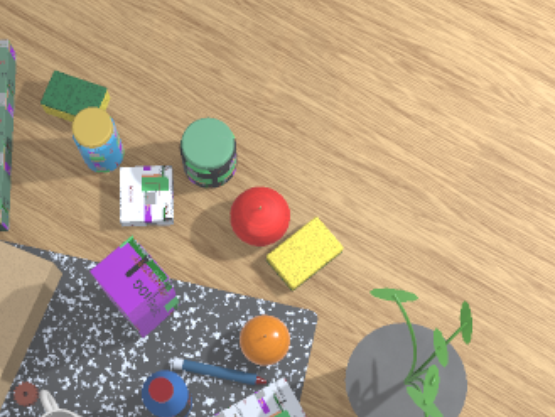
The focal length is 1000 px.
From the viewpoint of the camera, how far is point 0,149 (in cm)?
141.0

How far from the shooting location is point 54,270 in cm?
136.9

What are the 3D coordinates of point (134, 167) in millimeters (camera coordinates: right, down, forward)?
(-206, -59, 1435)

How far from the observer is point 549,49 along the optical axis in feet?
5.015

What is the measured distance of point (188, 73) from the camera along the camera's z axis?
1507 millimetres

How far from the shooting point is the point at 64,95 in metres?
1.449

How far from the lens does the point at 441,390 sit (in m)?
1.256

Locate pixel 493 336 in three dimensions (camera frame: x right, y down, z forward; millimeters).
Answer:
(292, 176, 1411)

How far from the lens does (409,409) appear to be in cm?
124.9

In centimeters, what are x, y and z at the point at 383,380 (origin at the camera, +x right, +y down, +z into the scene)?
(13.0, 21.3, 125.8)

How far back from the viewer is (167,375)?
1.249m

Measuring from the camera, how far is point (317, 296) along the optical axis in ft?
4.656
